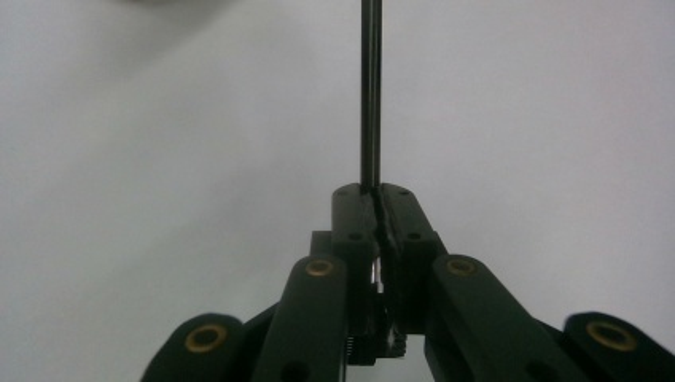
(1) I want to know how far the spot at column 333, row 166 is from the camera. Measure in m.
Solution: 0.161 metres.
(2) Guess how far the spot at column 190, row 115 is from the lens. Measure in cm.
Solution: Somewhere near 15.6 centimetres.
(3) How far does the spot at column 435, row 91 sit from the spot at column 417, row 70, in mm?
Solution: Close to 15 millimetres.
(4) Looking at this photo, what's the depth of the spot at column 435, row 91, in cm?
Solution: 18.3 centimetres or so.
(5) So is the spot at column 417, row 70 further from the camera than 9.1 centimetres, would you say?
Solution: Yes.
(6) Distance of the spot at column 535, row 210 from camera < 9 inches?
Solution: Yes.
